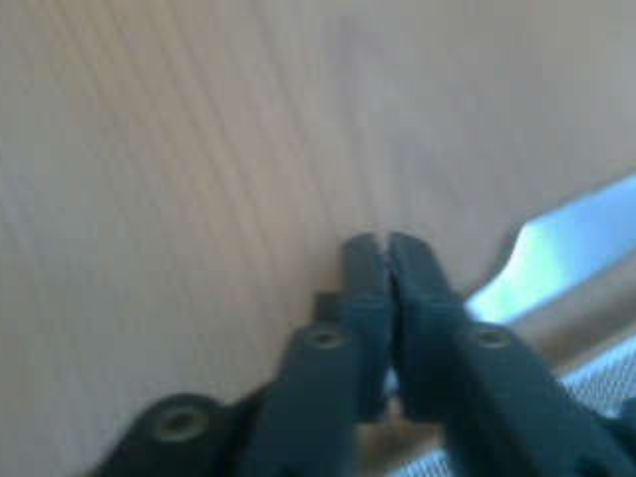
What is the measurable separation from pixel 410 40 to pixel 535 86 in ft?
0.144

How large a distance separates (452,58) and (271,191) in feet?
0.240

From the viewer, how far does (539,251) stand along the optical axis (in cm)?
12.1

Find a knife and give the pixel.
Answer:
(621,223)

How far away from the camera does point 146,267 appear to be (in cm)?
13.0

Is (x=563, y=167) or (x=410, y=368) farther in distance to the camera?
(x=563, y=167)

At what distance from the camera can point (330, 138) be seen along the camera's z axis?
0.135 m

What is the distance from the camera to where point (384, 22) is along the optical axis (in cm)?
13.8

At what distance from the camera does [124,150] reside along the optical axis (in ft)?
0.435

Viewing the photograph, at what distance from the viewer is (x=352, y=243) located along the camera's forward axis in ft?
0.323

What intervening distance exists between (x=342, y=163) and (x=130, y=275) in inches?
2.81

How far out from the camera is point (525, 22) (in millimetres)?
140

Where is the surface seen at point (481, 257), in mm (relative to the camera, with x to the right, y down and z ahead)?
(47, 5, 121)

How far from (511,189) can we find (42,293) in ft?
0.474

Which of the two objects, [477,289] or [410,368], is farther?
[477,289]

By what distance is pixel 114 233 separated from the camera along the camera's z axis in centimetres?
13.0

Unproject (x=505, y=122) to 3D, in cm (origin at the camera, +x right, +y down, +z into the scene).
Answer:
(6.1, -3.8, 13.7)

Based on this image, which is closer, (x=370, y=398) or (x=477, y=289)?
(x=370, y=398)
